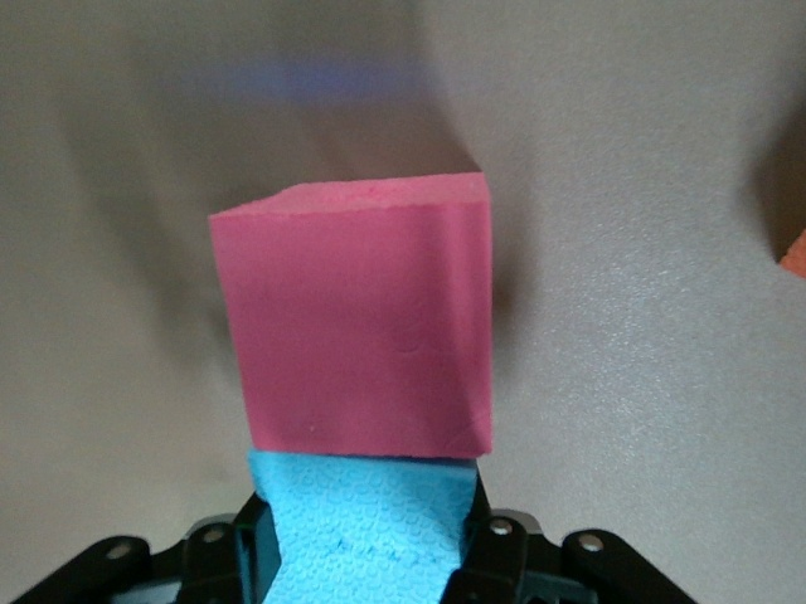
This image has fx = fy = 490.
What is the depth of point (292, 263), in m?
0.103
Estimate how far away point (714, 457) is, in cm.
16.8
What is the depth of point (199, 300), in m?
0.179
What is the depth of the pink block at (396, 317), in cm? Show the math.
True size: about 5.8 cm
Endpoints: (229, 324), (490, 314)
Size in pixels = sqrt((490 - 229)^2 + (324 - 314)^2) = 261 px
Distance = focal length * true size / size in pixels = 490 * 5.8 / 261 = 10.9 cm
